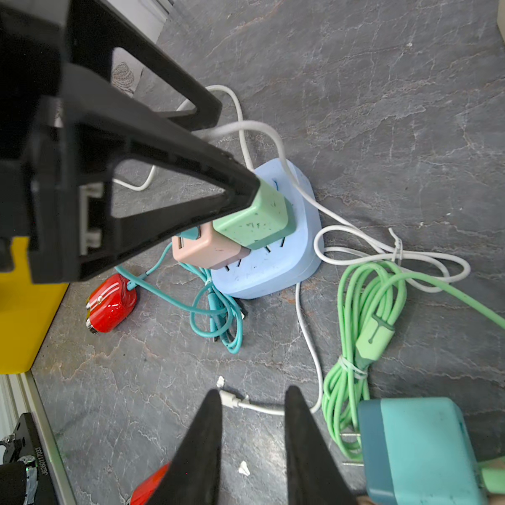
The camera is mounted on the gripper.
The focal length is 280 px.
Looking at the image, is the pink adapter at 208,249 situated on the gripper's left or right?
Left, judging by the image.
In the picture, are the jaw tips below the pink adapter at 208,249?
Yes.
